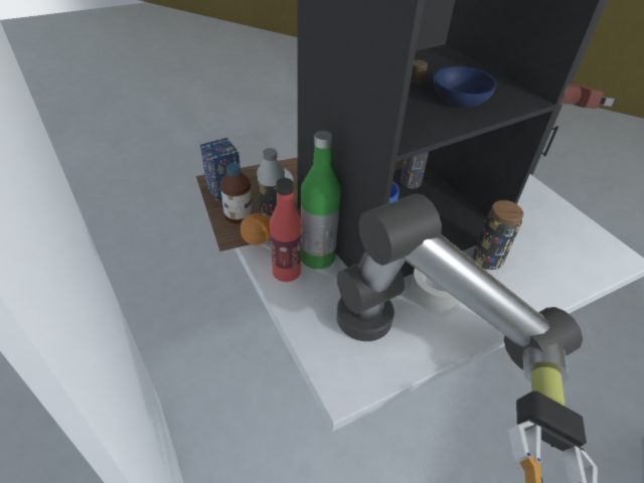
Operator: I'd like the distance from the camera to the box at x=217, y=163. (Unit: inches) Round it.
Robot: 42 inches
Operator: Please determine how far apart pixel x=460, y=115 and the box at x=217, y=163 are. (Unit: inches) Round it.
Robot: 21 inches
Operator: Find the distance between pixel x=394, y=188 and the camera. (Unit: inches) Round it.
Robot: 42 inches
